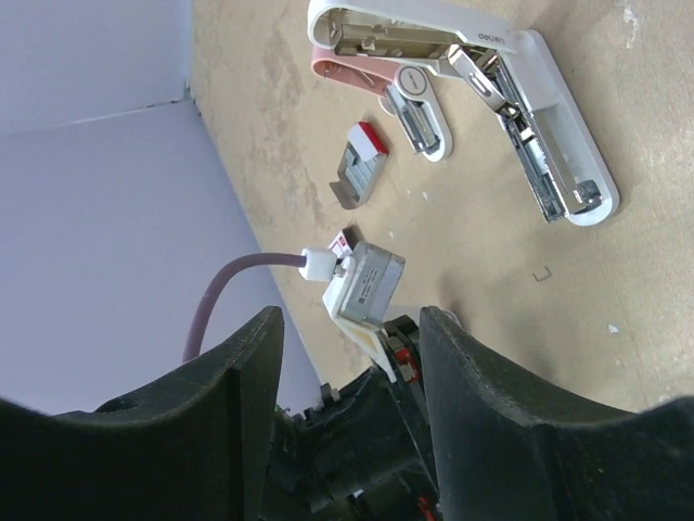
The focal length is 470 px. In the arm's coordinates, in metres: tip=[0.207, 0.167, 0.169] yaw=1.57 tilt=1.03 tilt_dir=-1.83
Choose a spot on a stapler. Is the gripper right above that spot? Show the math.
Stapler: at (447, 38)
Spot straight below the gripper: (650, 185)
Offset right in the picture ≈ -0.087 m
Offset up in the picture ≈ 0.053 m
Picture right, in the arm's axes = (cos(yaw), sin(yaw)) = (cos(1.57), sin(1.57)) = (0.001, 1.000)
Picture up, in the arm's axes = (-sin(yaw), cos(yaw)) = (-1.000, 0.001)
Move = offset right · picture right + offset up · picture up = -0.087 · (0.001, 1.000) + 0.053 · (-1.000, 0.001) = (-0.053, -0.087) m
Goal = tip + move = (0.207, 0.167) + (-0.053, -0.087) = (0.154, 0.080) m
Length of the move = √((-0.053)² + (-0.087)²) = 0.102 m
Lined up (within 0.02 m)? 0.102 ≥ 0.02, so no
